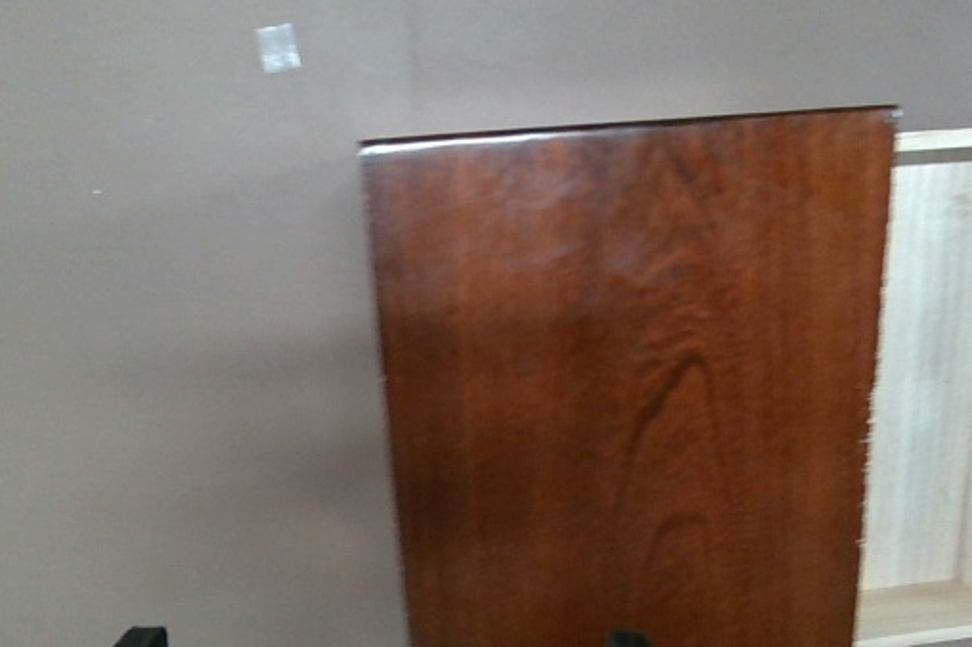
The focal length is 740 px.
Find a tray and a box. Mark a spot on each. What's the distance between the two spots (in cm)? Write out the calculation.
Tray: at (948, 378), depth ~ 48.6 cm
Box: at (634, 418), depth ~ 37.9 cm
Offset in the image plane ~ 23.8 cm
Depth offset = 48.6 - 37.9 = 10.7 cm
Distance = sqrt(offset in the image plane**2 + depth offset**2) = sqrt(23.8**2 + 10.7**2) = 26.1 cm
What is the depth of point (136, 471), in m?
0.588
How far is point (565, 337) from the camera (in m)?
0.366
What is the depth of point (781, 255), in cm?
36.2
